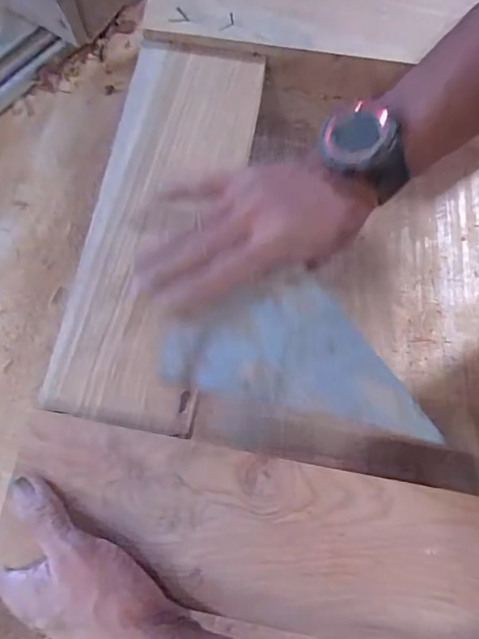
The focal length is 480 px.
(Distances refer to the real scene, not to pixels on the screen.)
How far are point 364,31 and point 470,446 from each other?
36.5 centimetres

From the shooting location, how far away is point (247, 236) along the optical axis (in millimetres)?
315

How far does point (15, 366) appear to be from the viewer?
1.461ft

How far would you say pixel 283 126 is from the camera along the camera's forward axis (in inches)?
19.44

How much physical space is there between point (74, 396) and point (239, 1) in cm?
35.6

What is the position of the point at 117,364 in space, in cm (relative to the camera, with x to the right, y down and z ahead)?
(-8.9, 3.3, 34.9)

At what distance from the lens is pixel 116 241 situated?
37.2cm

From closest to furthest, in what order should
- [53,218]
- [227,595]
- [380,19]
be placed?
[227,595] → [380,19] → [53,218]

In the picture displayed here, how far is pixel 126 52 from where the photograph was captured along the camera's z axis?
525 mm

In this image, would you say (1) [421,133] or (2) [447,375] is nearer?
(1) [421,133]

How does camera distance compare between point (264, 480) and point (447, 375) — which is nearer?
point (264, 480)

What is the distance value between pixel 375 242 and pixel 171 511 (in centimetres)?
30.1

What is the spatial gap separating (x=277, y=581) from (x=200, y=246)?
0.726 ft

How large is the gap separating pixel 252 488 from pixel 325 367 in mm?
100

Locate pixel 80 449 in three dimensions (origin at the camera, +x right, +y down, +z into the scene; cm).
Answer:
(-10.9, 8.9, 32.6)

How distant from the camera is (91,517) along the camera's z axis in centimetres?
31.7

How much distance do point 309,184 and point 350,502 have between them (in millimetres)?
217

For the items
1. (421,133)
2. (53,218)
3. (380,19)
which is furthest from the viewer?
(53,218)

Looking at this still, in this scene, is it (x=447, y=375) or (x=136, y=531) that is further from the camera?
(x=447, y=375)

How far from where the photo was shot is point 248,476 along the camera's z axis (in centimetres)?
31.8

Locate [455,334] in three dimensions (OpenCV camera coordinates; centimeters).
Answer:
(19.9, 1.4, 43.8)

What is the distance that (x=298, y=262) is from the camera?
0.324 meters

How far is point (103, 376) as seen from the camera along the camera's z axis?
348 millimetres
